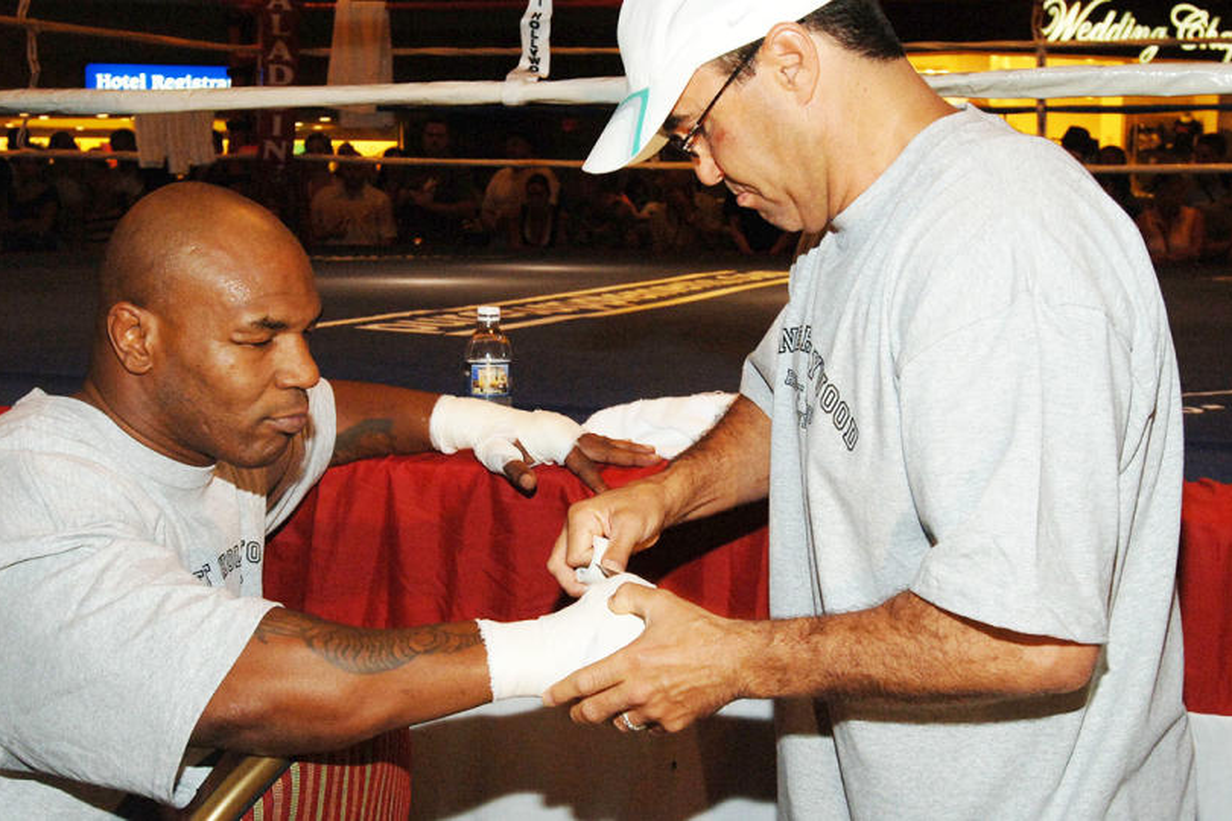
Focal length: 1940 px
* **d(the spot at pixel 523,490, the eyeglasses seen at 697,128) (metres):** 0.55
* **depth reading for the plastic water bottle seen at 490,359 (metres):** 2.56
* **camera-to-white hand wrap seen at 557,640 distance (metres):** 1.59
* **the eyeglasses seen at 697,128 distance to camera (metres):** 1.59
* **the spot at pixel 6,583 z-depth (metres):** 1.50
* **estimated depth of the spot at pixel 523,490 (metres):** 2.02
